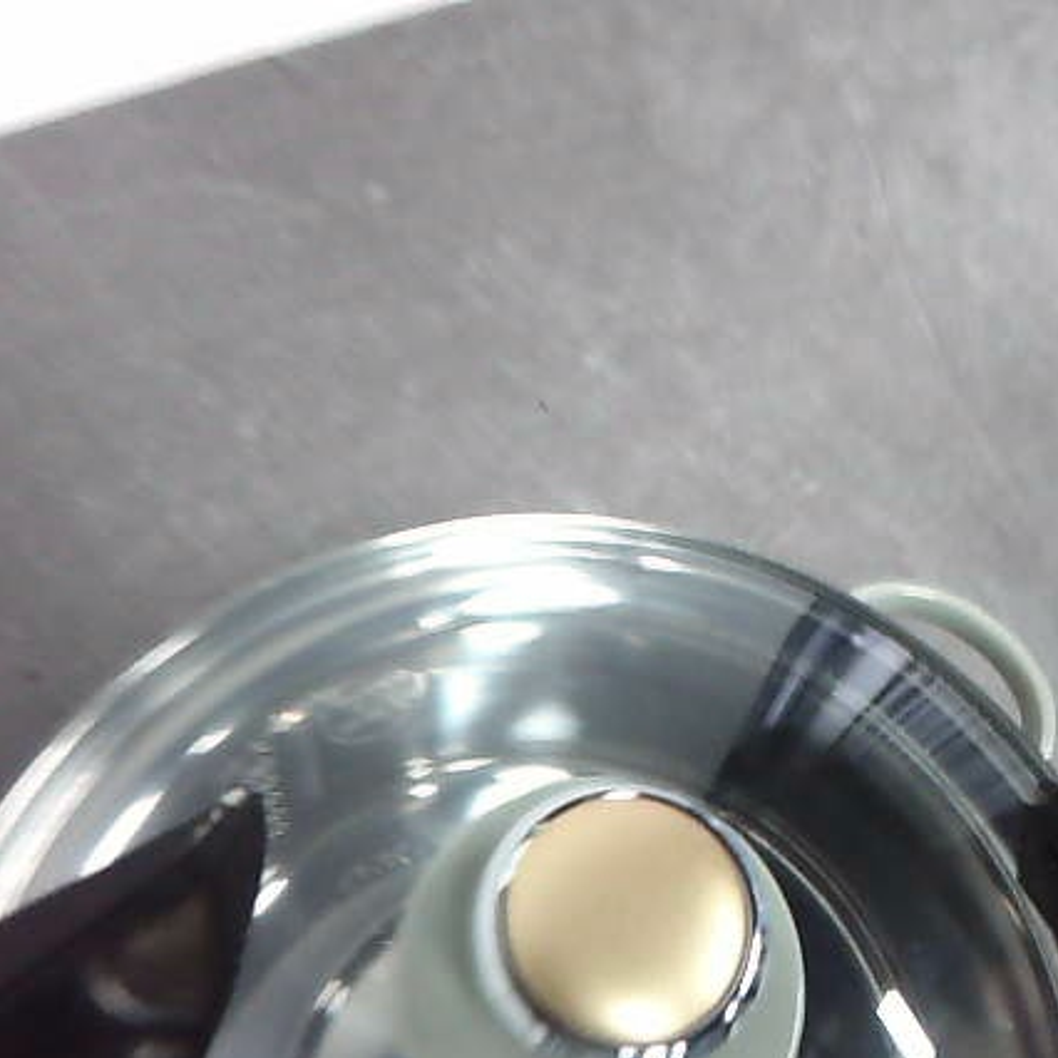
**In this image, is the knob narrower than 20 mm? Answer in JSON.**
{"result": false}

**Work out which of the knob and the lid is closer to the camera. Answer in JSON.**
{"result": "knob"}

**From the lid at (485, 646), how far is the knob at (627, 932), in millimetres? No need to be exact. Answer in JSON.**
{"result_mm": 131}

